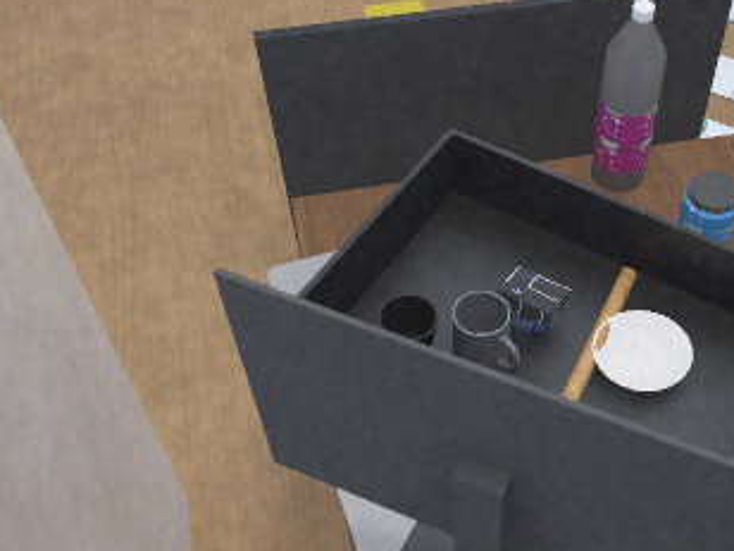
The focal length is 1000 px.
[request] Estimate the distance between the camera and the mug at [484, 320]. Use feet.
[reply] 4.6 ft
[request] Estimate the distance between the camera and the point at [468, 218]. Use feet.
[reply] 5.2 ft
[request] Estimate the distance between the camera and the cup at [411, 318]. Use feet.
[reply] 4.6 ft
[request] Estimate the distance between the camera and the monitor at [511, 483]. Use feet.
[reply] 3.2 ft
